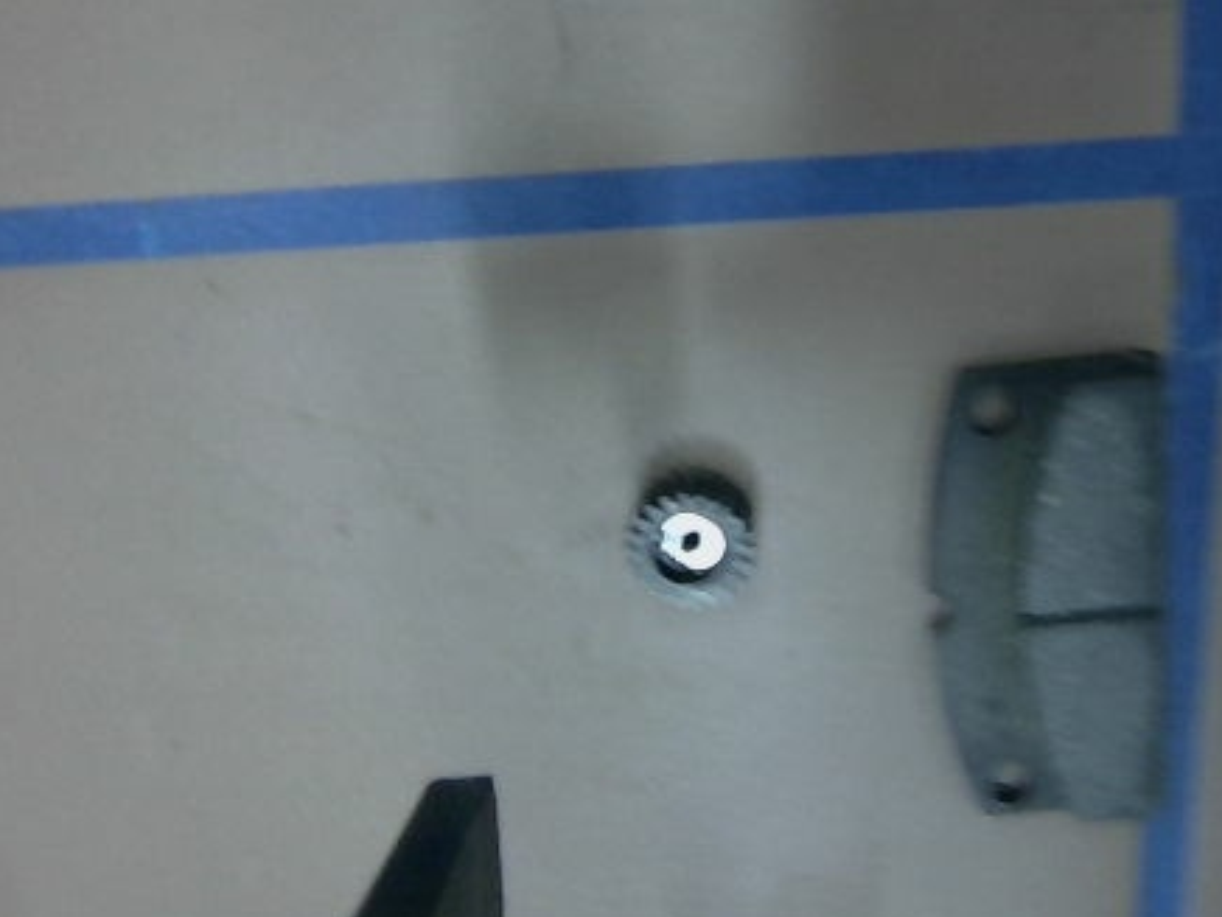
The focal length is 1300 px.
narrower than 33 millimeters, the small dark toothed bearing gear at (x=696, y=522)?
yep
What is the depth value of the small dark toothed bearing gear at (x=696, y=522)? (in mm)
In camera coordinates, the small dark toothed bearing gear at (x=696, y=522) has a depth of 239 millimeters.
